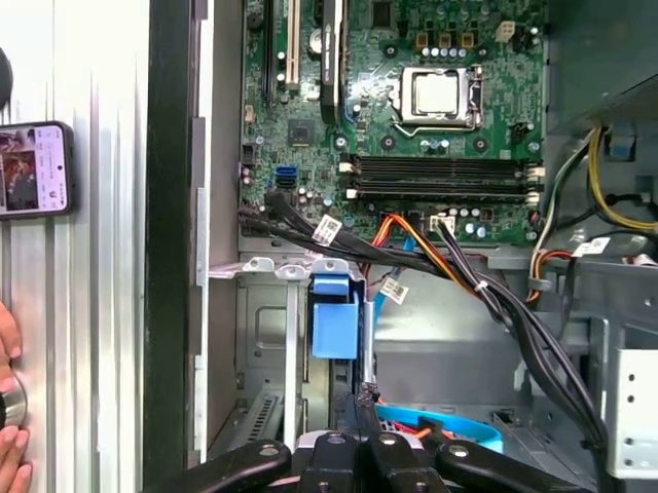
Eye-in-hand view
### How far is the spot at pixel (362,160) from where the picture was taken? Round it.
0.33 m

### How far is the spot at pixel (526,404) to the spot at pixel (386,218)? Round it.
0.21 m

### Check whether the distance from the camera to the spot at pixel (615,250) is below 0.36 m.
yes

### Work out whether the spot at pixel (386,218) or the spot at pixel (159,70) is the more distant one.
the spot at pixel (386,218)

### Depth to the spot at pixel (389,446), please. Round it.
0.11 m

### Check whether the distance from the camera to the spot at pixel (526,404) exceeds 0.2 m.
yes

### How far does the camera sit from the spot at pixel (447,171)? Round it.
0.32 m

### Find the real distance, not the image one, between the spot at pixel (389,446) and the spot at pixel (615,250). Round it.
0.23 m

